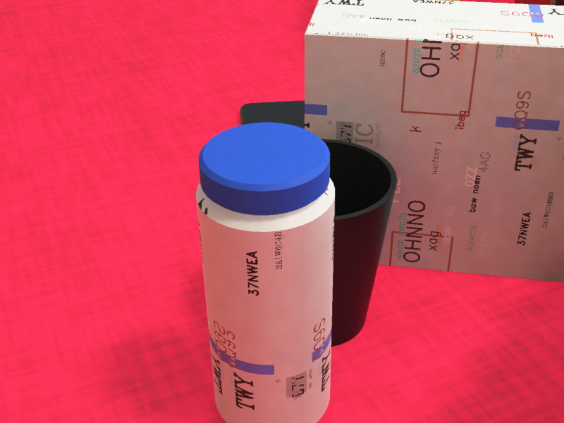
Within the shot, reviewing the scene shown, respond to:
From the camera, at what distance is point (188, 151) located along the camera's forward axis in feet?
2.093

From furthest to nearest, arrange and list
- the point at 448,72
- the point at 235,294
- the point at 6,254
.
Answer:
the point at 6,254 > the point at 448,72 > the point at 235,294

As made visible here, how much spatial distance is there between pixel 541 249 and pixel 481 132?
0.297 ft

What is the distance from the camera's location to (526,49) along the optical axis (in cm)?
41.4

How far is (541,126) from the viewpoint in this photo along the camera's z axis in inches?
17.20

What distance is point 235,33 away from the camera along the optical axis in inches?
33.30

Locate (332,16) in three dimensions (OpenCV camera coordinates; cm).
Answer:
(2.9, -11.2, 45.1)

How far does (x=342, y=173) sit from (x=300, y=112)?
0.749 feet

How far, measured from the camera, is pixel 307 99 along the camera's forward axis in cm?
45.4

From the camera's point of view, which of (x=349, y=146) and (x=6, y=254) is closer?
(x=349, y=146)

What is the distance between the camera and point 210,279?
13.77 inches

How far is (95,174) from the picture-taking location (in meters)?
0.612

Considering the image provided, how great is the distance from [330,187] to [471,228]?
0.172m

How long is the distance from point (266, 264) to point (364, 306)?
134mm

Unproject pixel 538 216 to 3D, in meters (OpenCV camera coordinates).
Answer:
(0.153, 0.003, 0.470)

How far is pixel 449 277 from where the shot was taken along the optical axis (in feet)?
1.643

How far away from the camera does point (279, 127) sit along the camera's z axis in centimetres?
34.9

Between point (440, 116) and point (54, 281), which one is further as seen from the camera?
point (54, 281)

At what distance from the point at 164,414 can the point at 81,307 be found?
0.345ft

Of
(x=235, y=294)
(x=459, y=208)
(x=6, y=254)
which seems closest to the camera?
(x=235, y=294)

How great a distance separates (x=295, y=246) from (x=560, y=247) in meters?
0.225

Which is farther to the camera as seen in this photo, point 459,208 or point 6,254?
point 6,254

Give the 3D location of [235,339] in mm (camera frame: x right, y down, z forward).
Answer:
(-21, 58, 357)
